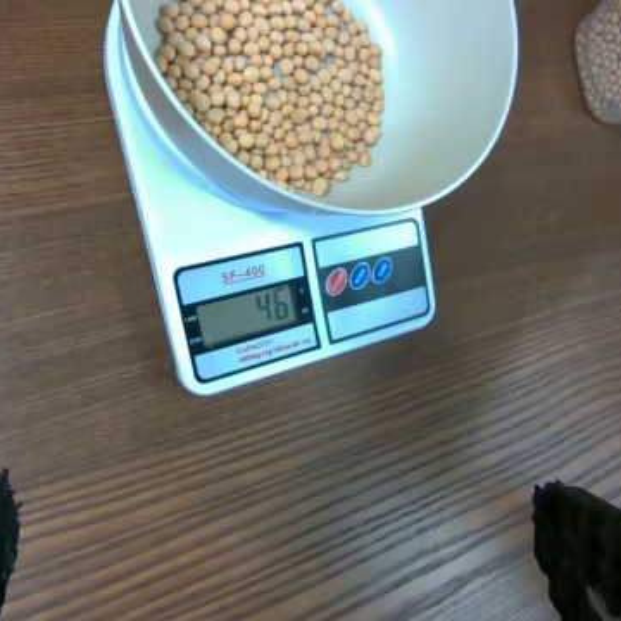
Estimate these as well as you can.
If we only count the gripper's forward direction, how far is the scale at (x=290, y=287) from the fingertips, in mm? Tell me briefly. About 184 millimeters along the axis.
side-to-side offset of the bowl at (x=447, y=40) from fingertips
Answer in mm. Tell me briefly. Approximately 74 millimeters to the right.
Tell me whether the jaws would still fall short of the bowl at (x=447, y=40) once pushed 400 millimeters along their axis. No.
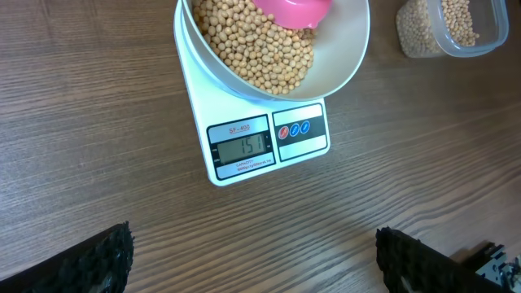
If we only count the gripper's forward direction, how far is the white bowl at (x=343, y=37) from the fingertips, in mm? Tell me briefly. About 205 millimeters along the axis.
side-to-side offset of the white bowl from fingertips
Answer in mm. Tell me briefly. Approximately 79 millimeters to the right.
Tell me whether the jaws would still fall short of the display once pushed 370 millimeters along their axis. No.
